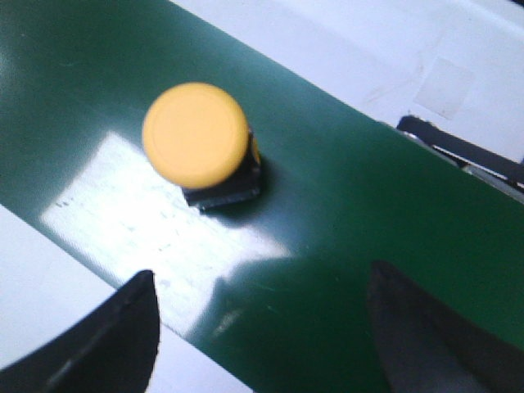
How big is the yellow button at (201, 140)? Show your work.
Real size: about 3.8 cm
Edges: (158, 97), (233, 172)
Size in pixels = sqrt((233 - 158)^2 + (172 - 97)^2) = 106 px
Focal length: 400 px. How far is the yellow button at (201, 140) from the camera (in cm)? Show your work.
Distance from the camera = focal length * real size / size in pixels = 400 * 3.8 / 106 = 14.3 cm
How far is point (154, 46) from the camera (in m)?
0.23
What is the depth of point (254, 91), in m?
0.22
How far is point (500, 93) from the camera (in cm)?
29.0
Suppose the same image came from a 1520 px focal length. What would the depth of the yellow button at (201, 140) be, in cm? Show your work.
Distance from the camera = focal length * real size / size in pixels = 1520 * 3.8 / 106 = 54.5 cm
